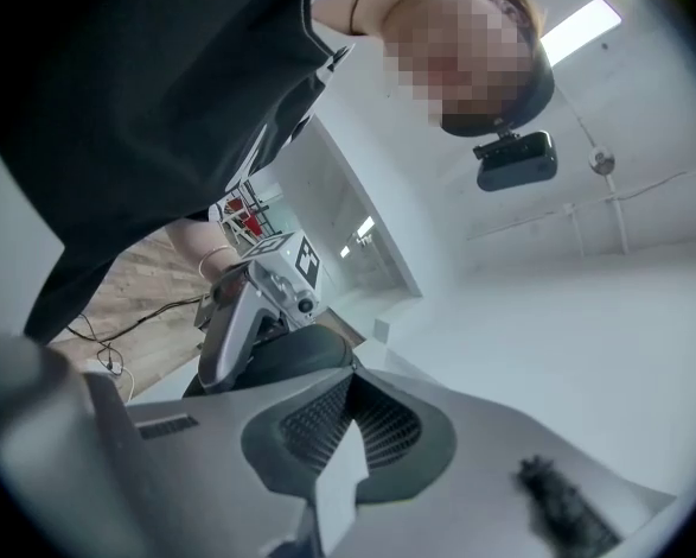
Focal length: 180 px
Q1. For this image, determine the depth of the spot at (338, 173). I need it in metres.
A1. 4.41

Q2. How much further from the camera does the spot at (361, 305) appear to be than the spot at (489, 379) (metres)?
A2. 3.33

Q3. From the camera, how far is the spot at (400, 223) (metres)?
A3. 1.78

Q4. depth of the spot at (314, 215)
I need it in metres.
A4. 6.70

